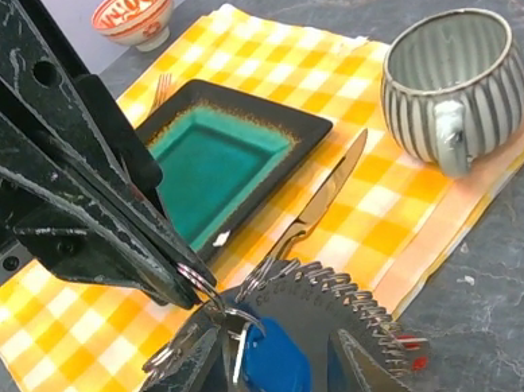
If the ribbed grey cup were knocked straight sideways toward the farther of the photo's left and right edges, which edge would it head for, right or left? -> Left
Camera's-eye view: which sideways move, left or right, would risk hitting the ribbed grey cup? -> Right
